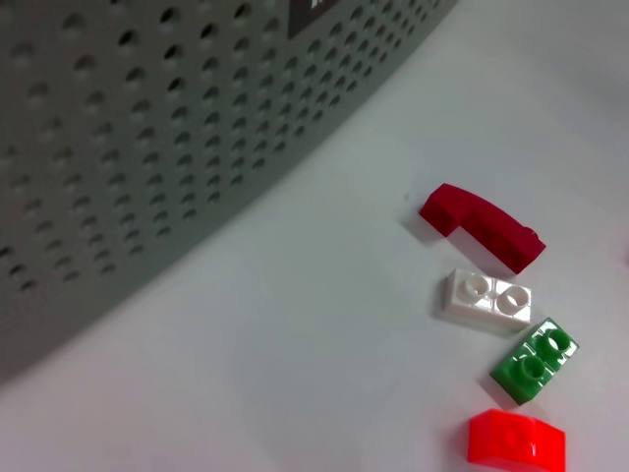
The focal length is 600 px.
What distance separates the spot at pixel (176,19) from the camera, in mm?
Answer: Somewhere near 125 millimeters.
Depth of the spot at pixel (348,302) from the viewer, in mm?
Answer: The spot at pixel (348,302) sits about 234 millimeters away.
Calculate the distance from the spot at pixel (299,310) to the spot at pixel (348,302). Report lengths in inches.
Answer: Roughly 0.8 inches.
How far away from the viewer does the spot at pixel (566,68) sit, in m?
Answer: Close to 0.308 meters.
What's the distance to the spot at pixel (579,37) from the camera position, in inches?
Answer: The spot at pixel (579,37) sits about 12.6 inches away.
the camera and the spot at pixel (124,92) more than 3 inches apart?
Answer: Yes
